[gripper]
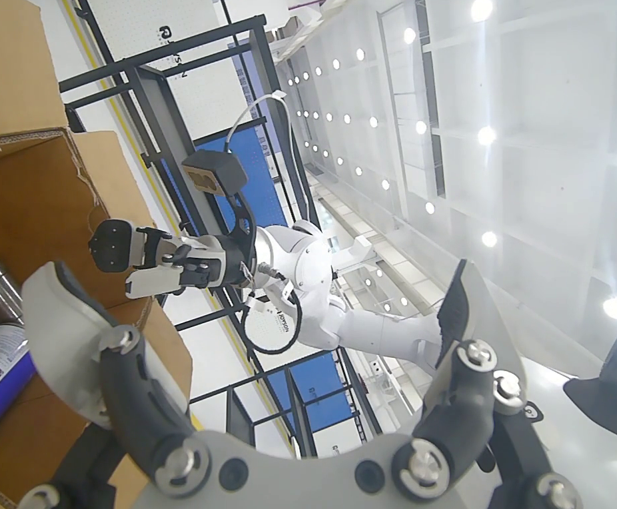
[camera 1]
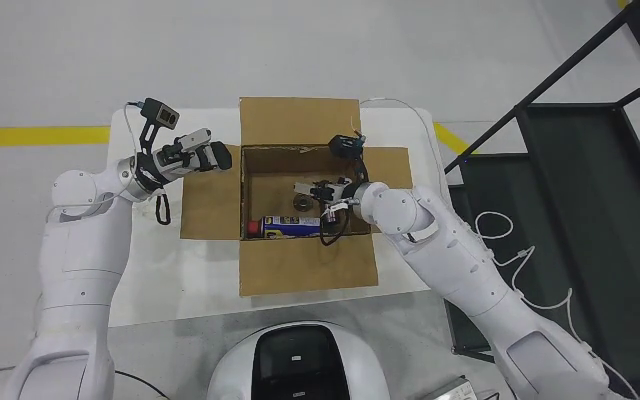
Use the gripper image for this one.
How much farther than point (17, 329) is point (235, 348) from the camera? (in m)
3.10 m.
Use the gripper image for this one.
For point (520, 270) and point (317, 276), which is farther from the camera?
Point (520, 270).
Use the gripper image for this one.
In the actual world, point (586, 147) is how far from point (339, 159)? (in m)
4.63 m.
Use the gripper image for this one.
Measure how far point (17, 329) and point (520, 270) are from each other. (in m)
6.00 m.
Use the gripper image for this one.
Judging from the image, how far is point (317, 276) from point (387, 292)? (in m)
6.41 m.
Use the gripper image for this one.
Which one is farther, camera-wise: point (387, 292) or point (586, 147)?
Point (387, 292).
